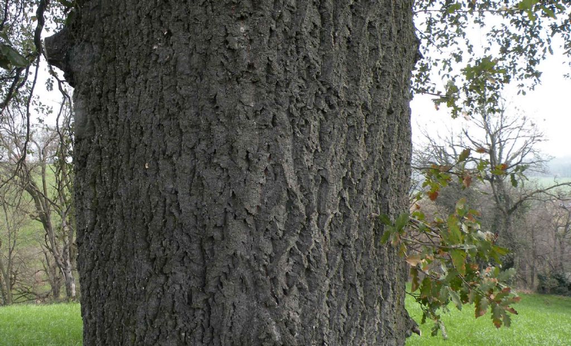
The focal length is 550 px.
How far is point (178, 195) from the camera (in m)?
1.495
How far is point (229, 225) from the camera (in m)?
1.464
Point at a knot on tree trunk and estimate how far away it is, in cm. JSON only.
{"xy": [61, 53], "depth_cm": 179.5}
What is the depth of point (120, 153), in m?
1.584
